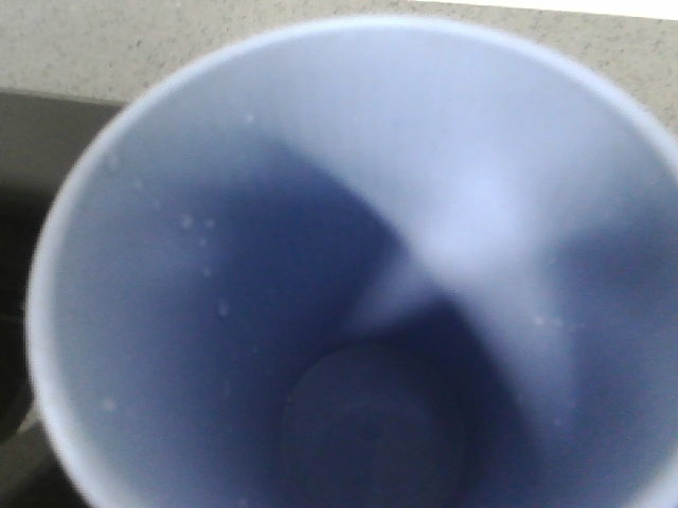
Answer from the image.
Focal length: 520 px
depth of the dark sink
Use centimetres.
22.5 centimeters

